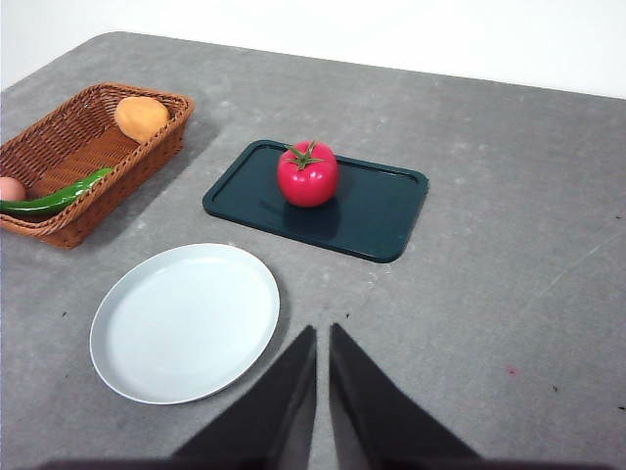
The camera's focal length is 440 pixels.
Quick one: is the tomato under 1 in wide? No.
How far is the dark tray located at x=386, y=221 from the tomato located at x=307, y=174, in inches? 4.4 in.
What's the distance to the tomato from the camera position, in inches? 20.2 in.
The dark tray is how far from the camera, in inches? 21.0 in.
